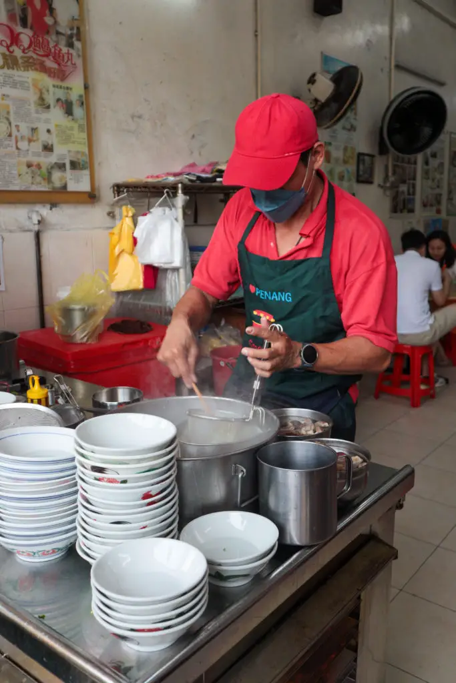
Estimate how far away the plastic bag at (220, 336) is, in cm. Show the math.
Endpoints: (199, 339), (242, 339)
Actual size ≈ 29.8 cm
Apparent size = 242 − 199 = 43 px
Focal length ≈ 570 px
Distance = focal length × actual size / apparent size = 570 × 29.8 / 43 = 395.0 cm
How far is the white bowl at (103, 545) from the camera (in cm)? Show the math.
Endpoints: (75, 542), (178, 536)
Actual size ≈ 18.6 cm
Apparent size = √((178 − 75)² + (542 − 536)²) = 103 px
Distance = focal length × actual size / apparent size = 570 × 18.6 / 103 = 102.9 cm
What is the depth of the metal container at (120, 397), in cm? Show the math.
Endpoints: (91, 401), (143, 395)
Actual size ≈ 18.1 cm
Apparent size = √((143 − 91)² + (401 − 395)²) = 52 px
Distance = focal length × actual size / apparent size = 570 × 18.1 / 52 = 198.4 cm
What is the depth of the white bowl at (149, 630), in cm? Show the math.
Endpoints: (91, 612), (206, 609)
Actual size ≈ 17.7 cm
Apparent size = √((206 − 91)² + (612 − 609)²) = 115 px
Distance = focal length × actual size / apparent size = 570 × 17.7 / 115 = 87.7 cm
